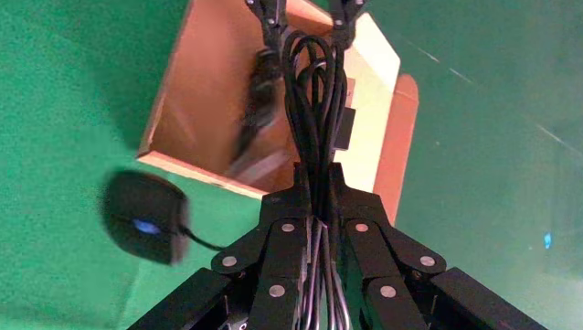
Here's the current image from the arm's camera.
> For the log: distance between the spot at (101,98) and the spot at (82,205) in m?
0.105 metres
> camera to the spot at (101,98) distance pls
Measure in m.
0.391 metres
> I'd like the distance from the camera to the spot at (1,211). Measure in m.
0.347 metres
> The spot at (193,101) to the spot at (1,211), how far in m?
0.201 metres
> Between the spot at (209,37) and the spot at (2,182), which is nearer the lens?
the spot at (2,182)
